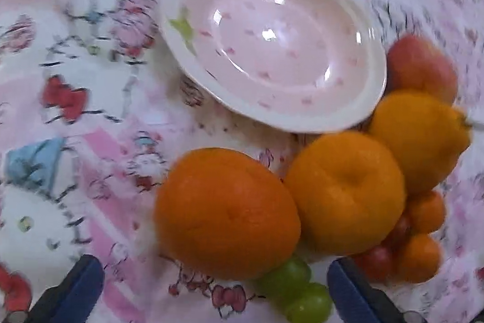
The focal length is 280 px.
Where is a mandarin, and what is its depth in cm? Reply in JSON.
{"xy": [226, 218], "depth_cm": 12.5}
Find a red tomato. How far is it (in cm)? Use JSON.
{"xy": [375, 263], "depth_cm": 17.7}
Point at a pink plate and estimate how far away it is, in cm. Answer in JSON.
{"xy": [261, 31], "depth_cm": 22.0}
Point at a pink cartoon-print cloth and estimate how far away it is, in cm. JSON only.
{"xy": [67, 111], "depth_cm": 17.9}
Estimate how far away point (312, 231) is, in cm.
15.7
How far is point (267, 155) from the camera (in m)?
0.197
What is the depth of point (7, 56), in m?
0.175
